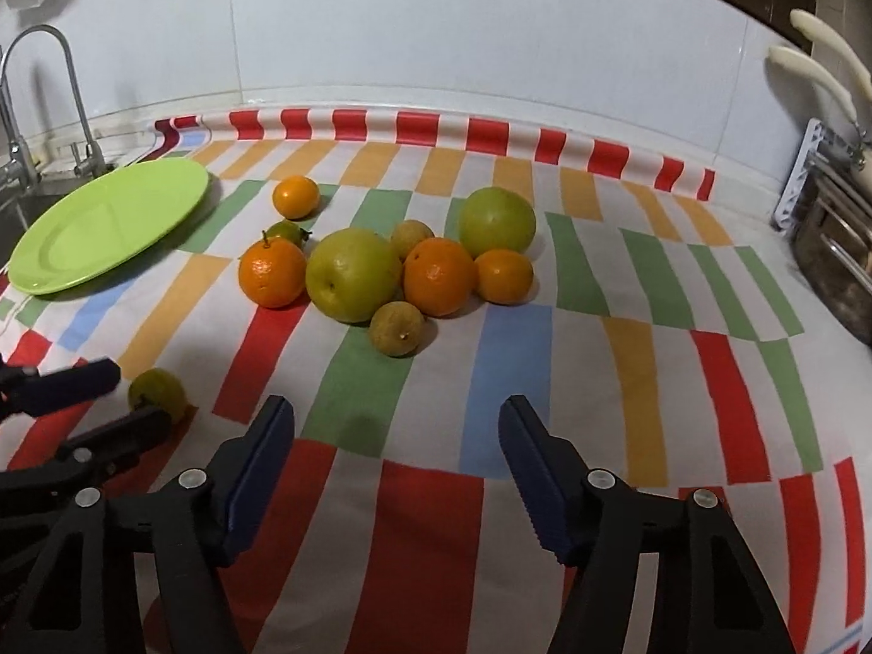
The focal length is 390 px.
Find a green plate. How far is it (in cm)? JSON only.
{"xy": [115, 216], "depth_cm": 30.0}
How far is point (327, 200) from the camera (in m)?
0.31
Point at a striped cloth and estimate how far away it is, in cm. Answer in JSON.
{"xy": [665, 344], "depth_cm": 19.7}
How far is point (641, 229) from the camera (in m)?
0.29
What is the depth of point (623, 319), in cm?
21.3
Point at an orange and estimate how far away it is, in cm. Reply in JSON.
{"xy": [441, 276], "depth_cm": 19.6}
